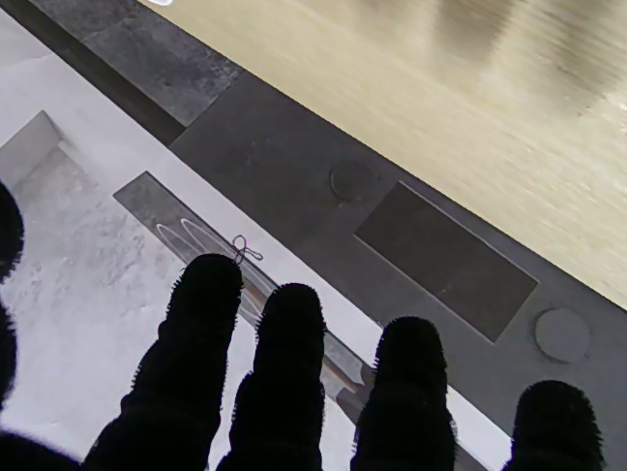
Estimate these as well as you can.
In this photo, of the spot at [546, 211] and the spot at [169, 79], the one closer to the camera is the spot at [546, 211].
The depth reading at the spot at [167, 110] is 0.443 metres.
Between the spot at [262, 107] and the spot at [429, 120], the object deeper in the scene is the spot at [262, 107].
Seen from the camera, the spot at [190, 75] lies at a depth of 0.453 metres.
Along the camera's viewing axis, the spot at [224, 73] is 0.452 metres out.
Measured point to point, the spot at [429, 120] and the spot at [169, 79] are 0.261 metres apart.
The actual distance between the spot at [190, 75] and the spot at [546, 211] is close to 0.302 metres.
